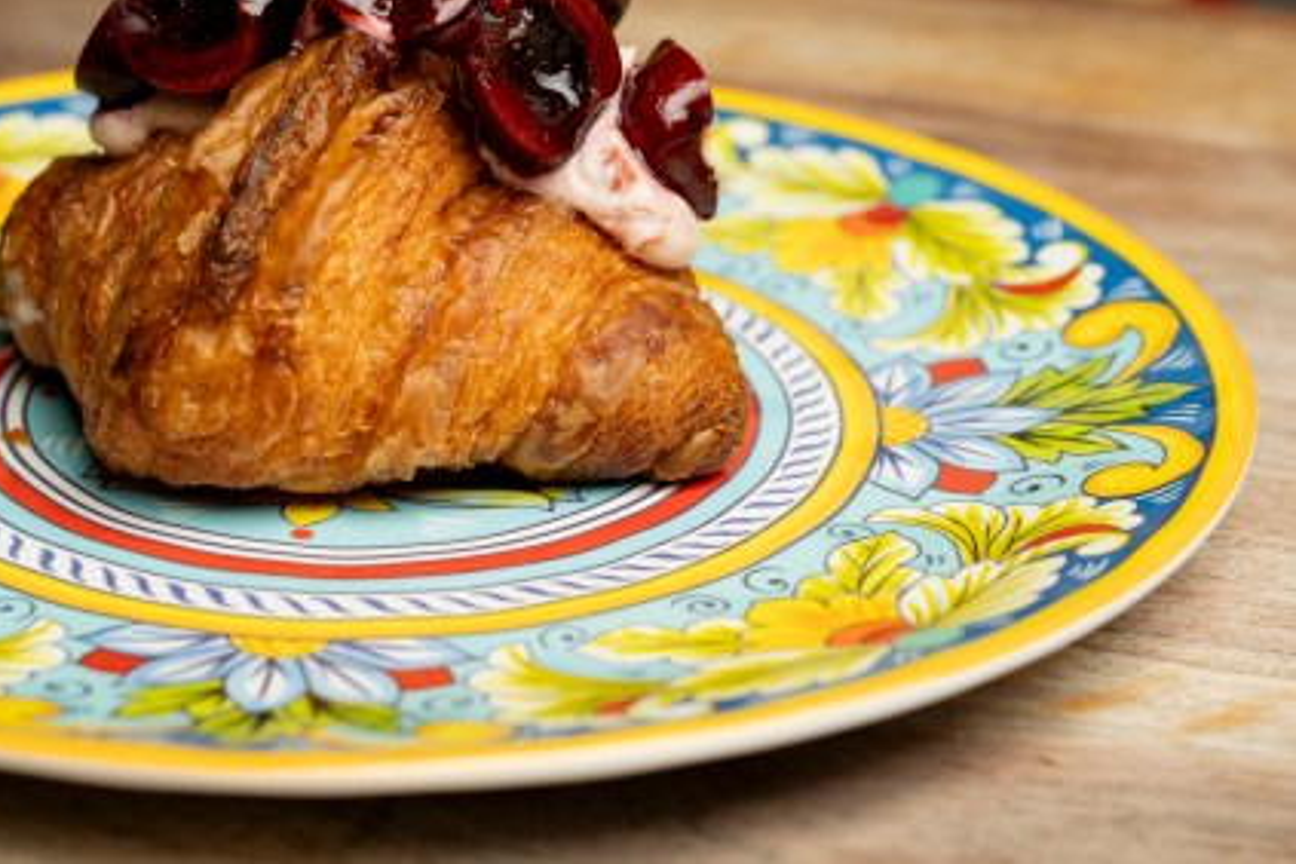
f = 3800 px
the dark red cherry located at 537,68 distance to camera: 54.6 cm
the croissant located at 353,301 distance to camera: 53.9 cm
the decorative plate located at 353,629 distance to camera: 50.2 cm
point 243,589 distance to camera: 51.5 cm
